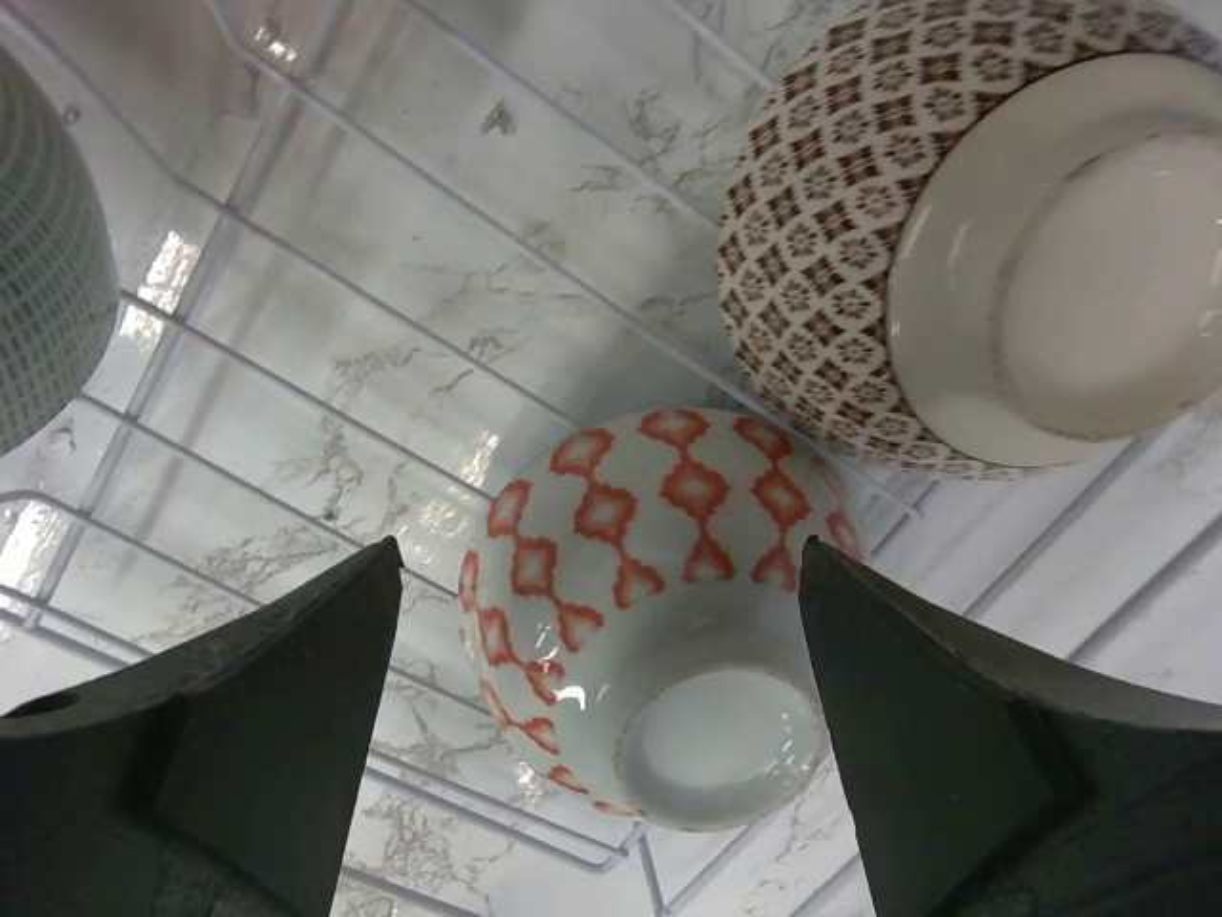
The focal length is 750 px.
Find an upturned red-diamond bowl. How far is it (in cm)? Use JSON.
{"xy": [650, 612], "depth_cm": 15.8}
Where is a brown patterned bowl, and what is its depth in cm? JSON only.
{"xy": [955, 249], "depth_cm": 12.5}
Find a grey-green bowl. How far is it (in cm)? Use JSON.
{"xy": [39, 287], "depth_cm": 12.7}
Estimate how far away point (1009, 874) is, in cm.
7.3
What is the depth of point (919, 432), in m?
0.144
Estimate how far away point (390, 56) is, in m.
0.175
